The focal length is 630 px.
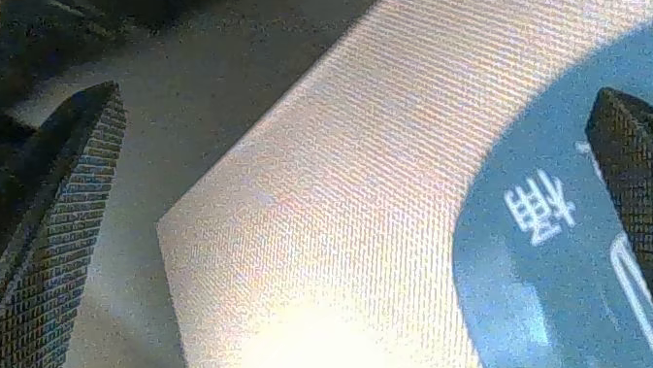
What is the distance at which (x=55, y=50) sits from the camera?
0.255 metres

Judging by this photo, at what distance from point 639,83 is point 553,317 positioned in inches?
2.06

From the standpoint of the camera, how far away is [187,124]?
0.338 metres

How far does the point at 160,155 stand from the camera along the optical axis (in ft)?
1.028

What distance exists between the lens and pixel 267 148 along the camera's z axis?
210 millimetres

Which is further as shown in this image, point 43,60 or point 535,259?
point 43,60

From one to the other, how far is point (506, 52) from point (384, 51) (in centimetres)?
3.8

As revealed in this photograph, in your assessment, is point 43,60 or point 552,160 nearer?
point 552,160

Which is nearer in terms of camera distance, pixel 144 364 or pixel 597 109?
pixel 597 109

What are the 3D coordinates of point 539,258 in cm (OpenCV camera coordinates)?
(4.6, 1.6, 14.0)

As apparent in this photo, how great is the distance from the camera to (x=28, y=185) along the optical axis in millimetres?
88

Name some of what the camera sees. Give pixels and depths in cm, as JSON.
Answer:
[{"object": "round dark-blue icon", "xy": [570, 284], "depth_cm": 13.6}]

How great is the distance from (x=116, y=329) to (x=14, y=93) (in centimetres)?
10.5

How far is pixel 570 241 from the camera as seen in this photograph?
0.446 ft

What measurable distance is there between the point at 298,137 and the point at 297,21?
0.299 m

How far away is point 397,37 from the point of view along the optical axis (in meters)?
0.177

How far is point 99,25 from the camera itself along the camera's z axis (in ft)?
0.913

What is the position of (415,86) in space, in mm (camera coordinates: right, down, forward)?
(24, -27, 171)
